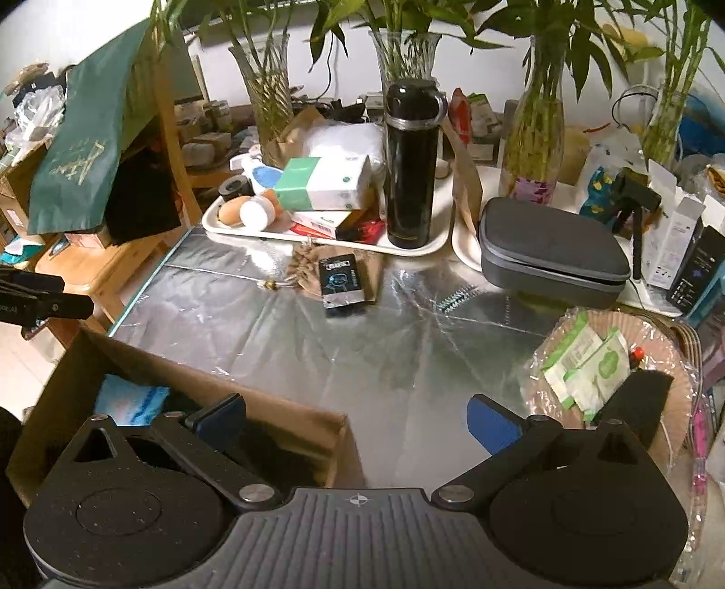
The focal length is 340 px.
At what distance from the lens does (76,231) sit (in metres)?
0.598

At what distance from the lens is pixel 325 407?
14.15 inches

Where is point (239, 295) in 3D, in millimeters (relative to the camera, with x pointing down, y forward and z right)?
(-28, 463, -169)

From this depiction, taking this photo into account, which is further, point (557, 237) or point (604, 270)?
point (557, 237)

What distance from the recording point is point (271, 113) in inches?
21.26

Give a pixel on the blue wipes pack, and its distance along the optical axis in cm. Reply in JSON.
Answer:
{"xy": [131, 401], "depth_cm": 20.6}

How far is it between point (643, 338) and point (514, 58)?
2.723 feet

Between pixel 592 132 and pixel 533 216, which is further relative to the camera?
pixel 592 132

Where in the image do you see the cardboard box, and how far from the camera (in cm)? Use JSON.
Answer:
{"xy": [272, 408], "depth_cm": 19.1}

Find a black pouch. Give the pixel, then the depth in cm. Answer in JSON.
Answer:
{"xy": [638, 399], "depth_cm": 26.2}

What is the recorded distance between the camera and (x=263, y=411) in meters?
0.199

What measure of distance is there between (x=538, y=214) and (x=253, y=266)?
0.423m

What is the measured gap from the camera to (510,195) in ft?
1.710

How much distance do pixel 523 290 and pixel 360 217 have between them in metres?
0.268

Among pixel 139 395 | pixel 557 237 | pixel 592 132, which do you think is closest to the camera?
pixel 139 395

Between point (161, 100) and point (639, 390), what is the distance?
102.2 cm

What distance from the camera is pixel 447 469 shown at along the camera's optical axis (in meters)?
0.309

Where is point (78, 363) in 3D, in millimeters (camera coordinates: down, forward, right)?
(43, 227, -253)

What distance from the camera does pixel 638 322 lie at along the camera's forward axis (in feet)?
1.124

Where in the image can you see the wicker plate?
(679,363)

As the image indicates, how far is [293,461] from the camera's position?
236 mm
